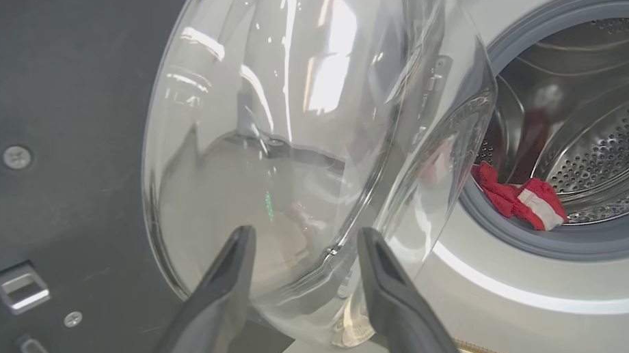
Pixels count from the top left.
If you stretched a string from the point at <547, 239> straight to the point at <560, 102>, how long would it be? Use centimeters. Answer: About 33.1 centimeters.
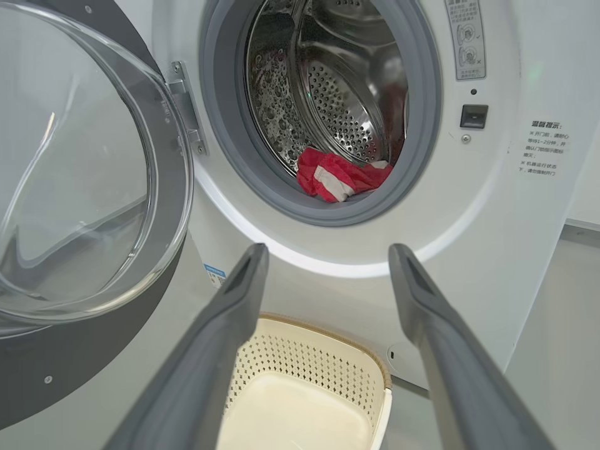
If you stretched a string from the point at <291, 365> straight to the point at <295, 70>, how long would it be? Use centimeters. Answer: About 60.7 centimeters.
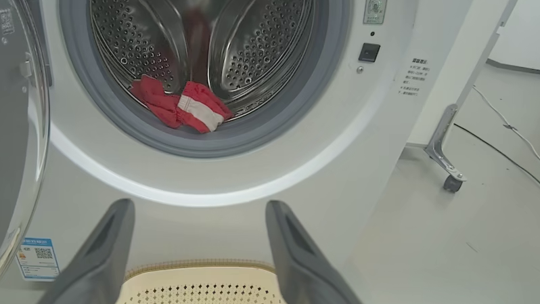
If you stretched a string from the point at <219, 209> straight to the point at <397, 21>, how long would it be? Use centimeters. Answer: About 32.3 centimeters.
